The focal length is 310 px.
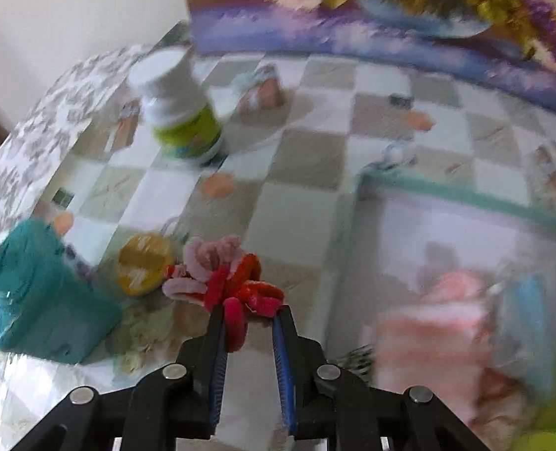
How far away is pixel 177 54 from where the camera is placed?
0.196 meters

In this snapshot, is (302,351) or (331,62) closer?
(302,351)

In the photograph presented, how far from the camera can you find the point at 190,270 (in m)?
0.129

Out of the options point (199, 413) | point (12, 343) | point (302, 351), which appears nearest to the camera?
point (199, 413)

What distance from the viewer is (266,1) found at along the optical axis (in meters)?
0.304

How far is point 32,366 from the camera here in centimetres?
18.4

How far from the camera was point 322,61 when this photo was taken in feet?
1.093

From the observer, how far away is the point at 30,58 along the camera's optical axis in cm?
53.2

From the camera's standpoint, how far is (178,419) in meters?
0.060

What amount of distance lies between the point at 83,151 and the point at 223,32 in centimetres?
24.0

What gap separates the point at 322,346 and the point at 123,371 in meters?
0.143

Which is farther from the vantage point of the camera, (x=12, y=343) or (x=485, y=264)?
(x=485, y=264)

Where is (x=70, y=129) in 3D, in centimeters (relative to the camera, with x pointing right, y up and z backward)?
(-29.7, 14.5, -35.2)

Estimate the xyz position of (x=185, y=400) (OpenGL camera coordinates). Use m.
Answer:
(-0.023, -0.045, -0.067)

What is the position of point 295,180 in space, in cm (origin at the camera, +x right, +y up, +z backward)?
(1.5, 3.7, -24.7)

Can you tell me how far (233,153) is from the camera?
0.891ft

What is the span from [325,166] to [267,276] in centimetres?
10.5

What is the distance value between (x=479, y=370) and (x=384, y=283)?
0.090m

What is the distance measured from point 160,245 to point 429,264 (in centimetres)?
19.4

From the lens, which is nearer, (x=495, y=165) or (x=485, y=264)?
(x=485, y=264)

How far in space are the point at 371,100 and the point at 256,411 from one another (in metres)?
0.293

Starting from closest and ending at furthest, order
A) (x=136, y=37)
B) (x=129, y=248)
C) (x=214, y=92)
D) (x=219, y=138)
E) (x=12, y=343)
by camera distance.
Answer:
(x=12, y=343) < (x=129, y=248) < (x=219, y=138) < (x=214, y=92) < (x=136, y=37)

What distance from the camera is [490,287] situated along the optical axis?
0.163 metres
